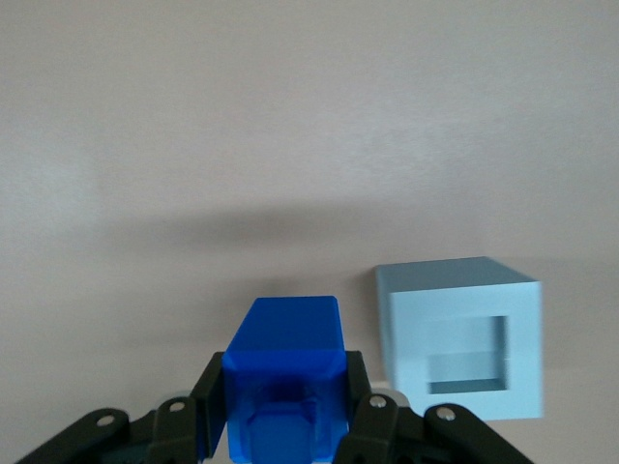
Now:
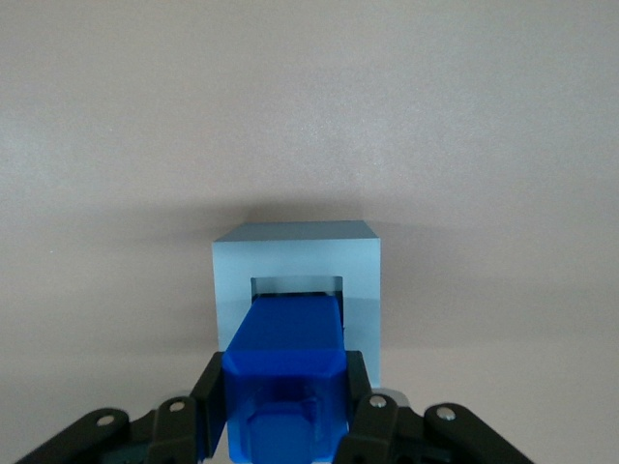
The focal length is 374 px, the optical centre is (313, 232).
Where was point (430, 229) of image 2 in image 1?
[547, 261]
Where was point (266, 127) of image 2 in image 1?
[396, 180]
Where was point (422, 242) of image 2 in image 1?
[539, 273]
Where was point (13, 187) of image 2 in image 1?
[172, 245]
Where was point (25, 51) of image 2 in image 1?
[185, 129]
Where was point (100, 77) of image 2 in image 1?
[248, 146]
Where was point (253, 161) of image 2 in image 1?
[386, 211]
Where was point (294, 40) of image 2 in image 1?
[419, 103]
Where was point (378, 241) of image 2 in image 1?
[538, 284]
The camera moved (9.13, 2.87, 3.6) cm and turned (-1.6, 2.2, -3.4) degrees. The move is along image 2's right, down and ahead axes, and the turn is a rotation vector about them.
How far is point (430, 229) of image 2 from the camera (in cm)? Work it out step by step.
Match in image 1: (547, 261)
Lens distortion: small
With the camera's turn undone = (547, 261) rotated by (1.6, -2.2, 3.4) degrees = (525, 263)
Parallax in x = 525 − 430 = 95 px
Pixels from centre = 525 − 313 = 212 px
Depth = (focal length × move right − pixels from centre × move ahead) / parallax = (374 × 9.13 − 212 × 3.6) / 95 = (3414.62 − 763.2) / 95 = 2651.42 / 95 = 27.9 cm
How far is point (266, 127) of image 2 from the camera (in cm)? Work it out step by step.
Match in image 1: (396, 180)
Lens distortion: small
With the camera's turn undone = (396, 180) rotated by (1.6, -2.2, 3.4) degrees = (385, 174)
Parallax in x = 385 − 266 = 119 px
Pixels from centre = 385 − 313 = 72 px
Depth = (focal length × move right − pixels from centre × move ahead) / parallax = (374 × 9.13 − 72 × 3.6) / 119 = (3414.62 − 259.2) / 119 = 3155.42 / 119 = 26.5 cm
